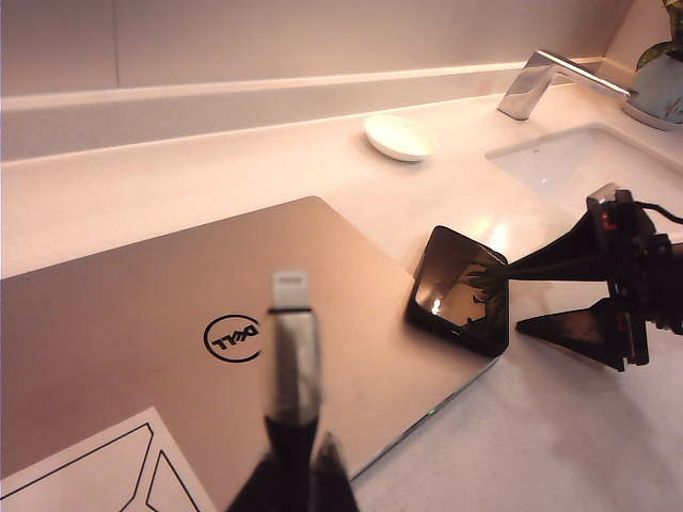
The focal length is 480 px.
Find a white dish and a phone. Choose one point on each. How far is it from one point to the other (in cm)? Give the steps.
White dish: pixel (399, 138), depth ~ 65.7 cm
Phone: pixel (459, 301), depth ~ 38.8 cm
Gap across the image ~ 19.8 cm
Depth gap = 65.7 - 38.8 = 26.9 cm
Straight-line distance = sqrt(gap across the image**2 + depth gap**2) = sqrt(19.8**2 + 26.9**2) = 33.4 cm
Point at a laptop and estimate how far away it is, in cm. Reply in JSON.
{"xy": [153, 325], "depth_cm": 30.9}
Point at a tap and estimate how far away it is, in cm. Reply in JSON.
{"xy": [544, 64], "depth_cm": 78.8}
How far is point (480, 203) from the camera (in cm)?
58.7
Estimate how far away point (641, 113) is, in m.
0.998
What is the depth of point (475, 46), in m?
0.817
